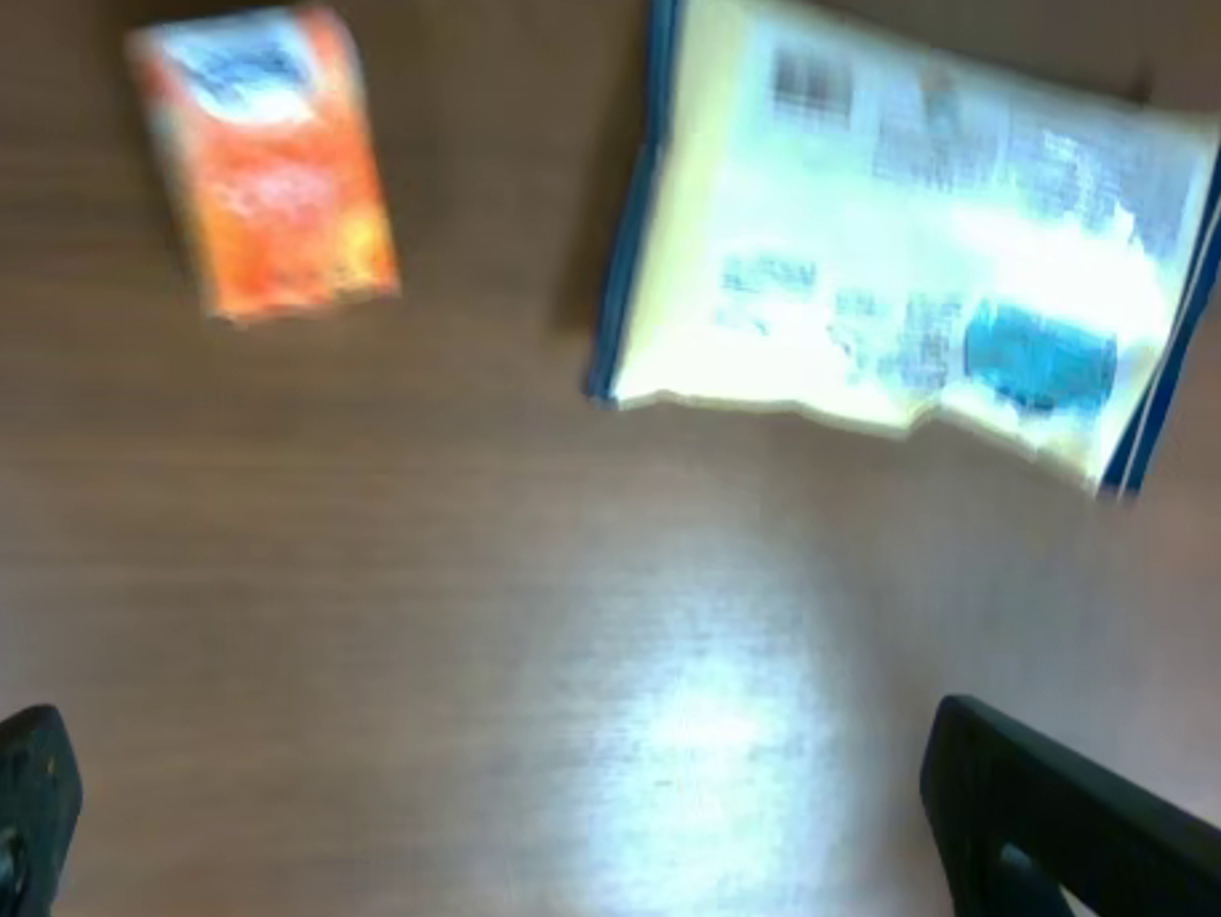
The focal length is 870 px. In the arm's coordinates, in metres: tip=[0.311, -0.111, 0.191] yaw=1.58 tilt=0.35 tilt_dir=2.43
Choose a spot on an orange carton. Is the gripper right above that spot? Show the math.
Orange carton: at (251, 78)
Going straight down, the gripper lands at: (364, 429)
Offset right in the picture: about -0.030 m
Offset up in the picture: about 0.100 m
Picture right, in the arm's axes = (cos(yaw), sin(yaw)) = (cos(1.58), sin(1.58)) = (-0.009, 1.000)
Picture up, in the arm's axes = (-sin(yaw), cos(yaw)) = (-1.000, -0.009)
Move = offset right * picture right + offset up * picture up = -0.030 * (-0.009, 1.000) + 0.100 * (-1.000, -0.009) = (-0.100, -0.031) m
Goal = tip + move = (0.311, -0.111) + (-0.100, -0.031) = (0.211, -0.142) m
Length of the move = sqrt((-0.100)^2 + (-0.031)^2) = 0.105 m
Lined up (within 0.02 m)? 0.105 >= 0.02, so no
